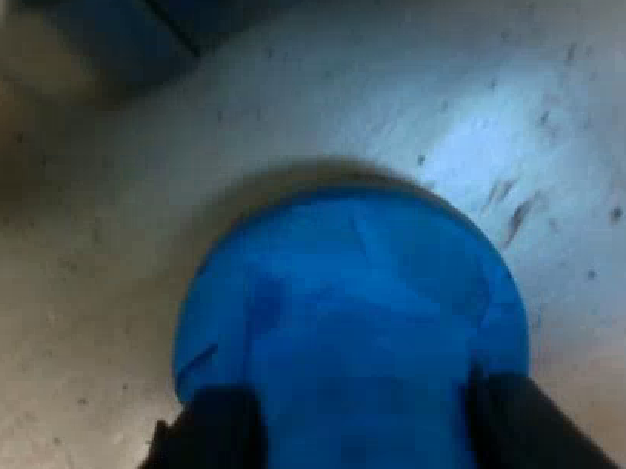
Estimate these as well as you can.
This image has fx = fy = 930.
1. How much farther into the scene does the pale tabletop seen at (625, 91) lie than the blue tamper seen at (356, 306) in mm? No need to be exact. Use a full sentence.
Taking the blue tamper seen at (356, 306) as the reference, the pale tabletop seen at (625, 91) is farther away by 35 millimetres.
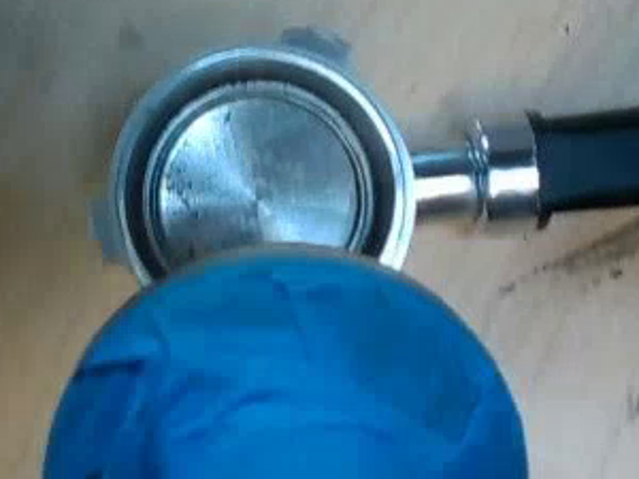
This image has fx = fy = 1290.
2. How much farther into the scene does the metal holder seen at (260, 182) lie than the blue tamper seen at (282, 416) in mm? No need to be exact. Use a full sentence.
Taking the blue tamper seen at (282, 416) as the reference, the metal holder seen at (260, 182) is farther away by 153 millimetres.
